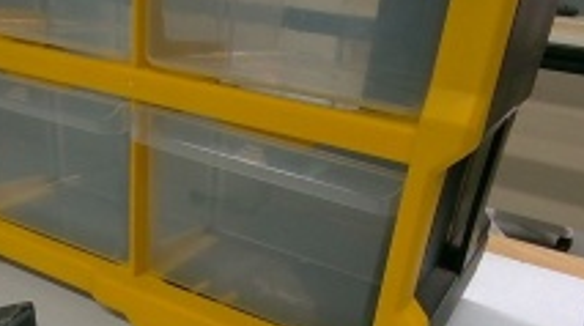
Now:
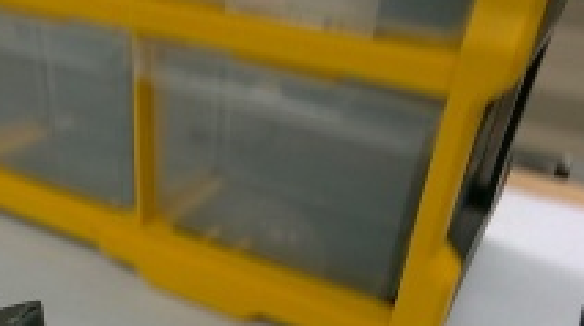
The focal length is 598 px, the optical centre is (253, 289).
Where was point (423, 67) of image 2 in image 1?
[389, 136]
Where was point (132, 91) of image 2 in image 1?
[131, 152]
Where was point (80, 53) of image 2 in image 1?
[85, 117]
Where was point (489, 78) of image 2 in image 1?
[447, 147]
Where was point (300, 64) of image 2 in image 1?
[280, 131]
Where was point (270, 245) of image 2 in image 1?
[254, 297]
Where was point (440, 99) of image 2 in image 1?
[403, 166]
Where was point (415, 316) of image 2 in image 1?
out of view
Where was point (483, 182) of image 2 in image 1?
[456, 244]
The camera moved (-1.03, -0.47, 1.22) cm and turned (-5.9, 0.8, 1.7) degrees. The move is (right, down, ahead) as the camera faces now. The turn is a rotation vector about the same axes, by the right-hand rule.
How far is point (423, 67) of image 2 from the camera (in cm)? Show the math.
Same point in image 1: (389, 136)
Lens distortion: small
Without the rotation = (389, 136) rotated by (5.9, -0.8, -1.7) degrees = (379, 65)
Disparity in x = 379 − 423 = -44 px
Pixels from centre = 379 − 253 = 126 px
Depth = (focal length × move right − pixels from centre × move ahead) / disparity = (598 × (-1.03) − 126 × 1.22) / (-44) = (-615.94 − 153.72) / (-44) = -769.66 / (-44) = 17.5 cm
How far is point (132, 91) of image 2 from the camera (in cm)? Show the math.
Same point in image 1: (131, 152)
Lens distortion: small
Without the rotation = (131, 152) rotated by (5.9, -0.8, -1.7) degrees = (113, 89)
Disparity in x = 113 − 132 = -19 px
Pixels from centre = 113 − 253 = -140 px
Depth = (focal length × move right − pixels from centre × move ahead) / disparity = (598 × (-1.03) − (-140) × 1.22) / (-19) = (-615.94 − (-170.8)) / (-19) = -445.14 / (-19) = 23.4 cm
